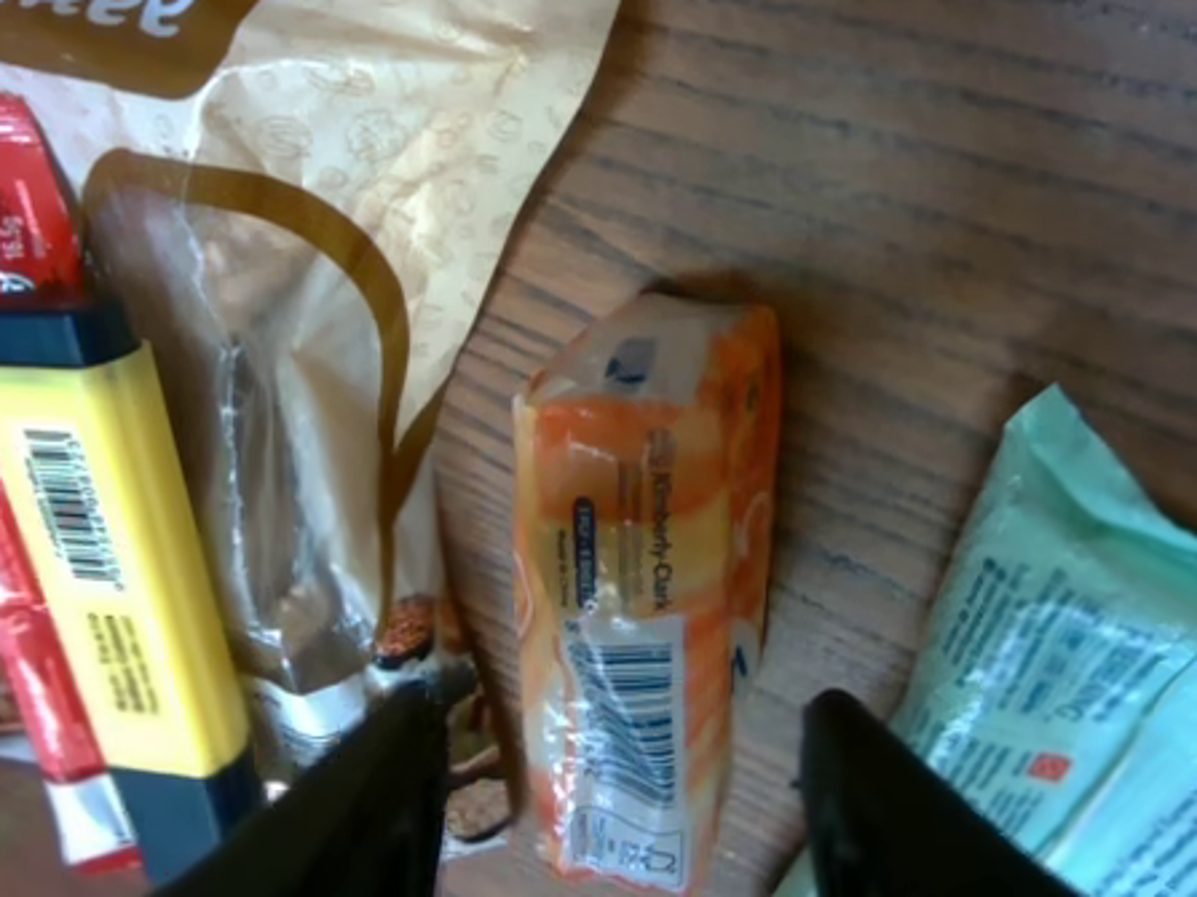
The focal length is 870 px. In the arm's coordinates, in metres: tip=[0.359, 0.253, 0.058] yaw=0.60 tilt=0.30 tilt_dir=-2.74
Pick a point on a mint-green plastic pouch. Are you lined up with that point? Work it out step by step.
Mint-green plastic pouch: at (1150, 657)
Spot straight below the gripper: (660, 665)
Offset right in the picture ≈ 0.059 m
Offset up in the picture ≈ -0.003 m
Picture right, in the arm's axes = (cos(yaw), sin(yaw)) = (cos(0.60), sin(0.60)) = (0.825, 0.565)
Picture up, in the arm's axes = (-sin(yaw), cos(yaw)) = (-0.565, 0.825)
Move = offset right × picture right + offset up × picture up = 0.059 × (0.825, 0.565) + (-0.003) × (-0.565, 0.825) = (0.050, 0.031) m
New position = tip + move = (0.359, 0.253) + (0.050, 0.031) = (0.409, 0.284) m
Distance to move = √(0.050² + 0.031²) = 0.059 m
Lined up (within 0.02 m)? 0.059 ≥ 0.02, so no
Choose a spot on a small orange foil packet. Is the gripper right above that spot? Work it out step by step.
Small orange foil packet: at (646, 550)
Spot straight below the gripper: (660, 665)
Offset right in the picture ≈ -0.001 m
Offset up in the picture ≈ 0.016 m
Picture right, in the arm's axes = (cos(yaw), sin(yaw)) = (cos(0.60), sin(0.60)) = (0.825, 0.565)
Picture up, in the arm's axes = (-sin(yaw), cos(yaw)) = (-0.565, 0.825)
Move = offset right × picture right + offset up × picture up = -0.001 × (0.825, 0.565) + 0.016 × (-0.565, 0.825) = (-0.010, 0.013) m
New position = tip + move = (0.359, 0.253) + (-0.010, 0.013) = (0.349, 0.266) m
Distance to move = √((-0.010)² + 0.013²) = 0.016 m
Lined up (within 0.02 m)? 0.016 < 0.02, so yes
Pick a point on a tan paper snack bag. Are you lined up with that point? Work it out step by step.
Tan paper snack bag: at (400, 175)
Spot straight below the gripper: (660, 665)
Offset right in the picture ≈ -0.048 m
Offset up in the picture ≈ 0.054 m
Picture right, in the arm's axes = (cos(yaw), sin(yaw)) = (cos(0.60), sin(0.60)) = (0.825, 0.565)
Picture up, in the arm's axes = (-sin(yaw), cos(yaw)) = (-0.565, 0.825)
Move = offset right × picture right + offset up × picture up = -0.048 × (0.825, 0.565) + 0.054 × (-0.565, 0.825) = (-0.070, 0.017) m
New position = tip + move = (0.359, 0.253) + (-0.070, 0.017) = (0.289, 0.270) m
Distance to move = √((-0.070)² + 0.017²) = 0.072 m
Lined up (within 0.02 m)? 0.072 ≥ 0.02, so no
